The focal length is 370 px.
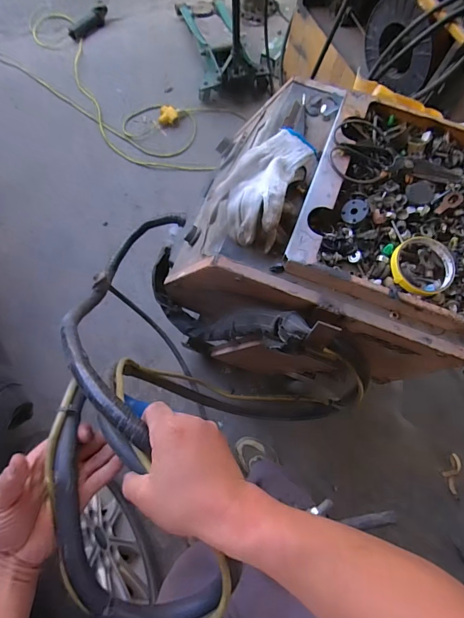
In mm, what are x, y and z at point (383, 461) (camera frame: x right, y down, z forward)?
(501, 506, 1228)

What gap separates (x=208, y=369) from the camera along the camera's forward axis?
1.298 meters

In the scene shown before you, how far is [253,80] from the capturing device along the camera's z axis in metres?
1.632

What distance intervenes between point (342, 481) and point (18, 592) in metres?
1.081

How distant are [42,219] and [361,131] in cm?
134.3

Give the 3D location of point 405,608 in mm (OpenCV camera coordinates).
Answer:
(120, 208, 258)

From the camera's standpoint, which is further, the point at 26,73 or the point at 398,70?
the point at 26,73

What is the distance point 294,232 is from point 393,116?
0.892ft

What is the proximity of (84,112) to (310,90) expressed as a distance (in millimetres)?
1449

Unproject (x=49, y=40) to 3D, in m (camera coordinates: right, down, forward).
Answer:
(-0.892, -1.314, 1.817)

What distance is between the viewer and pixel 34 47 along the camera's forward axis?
1808mm

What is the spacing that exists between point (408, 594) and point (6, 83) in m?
2.321

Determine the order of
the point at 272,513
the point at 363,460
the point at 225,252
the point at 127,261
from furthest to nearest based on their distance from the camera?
the point at 127,261, the point at 363,460, the point at 225,252, the point at 272,513

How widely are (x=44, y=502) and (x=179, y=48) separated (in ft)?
6.387

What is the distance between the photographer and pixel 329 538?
0.947 feet

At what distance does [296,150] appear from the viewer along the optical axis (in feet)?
1.757

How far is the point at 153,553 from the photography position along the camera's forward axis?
3.666 feet

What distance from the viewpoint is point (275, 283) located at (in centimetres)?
51.6

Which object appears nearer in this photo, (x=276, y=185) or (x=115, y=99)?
(x=276, y=185)

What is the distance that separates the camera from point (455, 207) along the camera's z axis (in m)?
0.539

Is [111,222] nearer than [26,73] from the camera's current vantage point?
Yes

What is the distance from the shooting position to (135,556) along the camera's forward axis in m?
1.022

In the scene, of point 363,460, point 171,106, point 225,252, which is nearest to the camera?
point 225,252
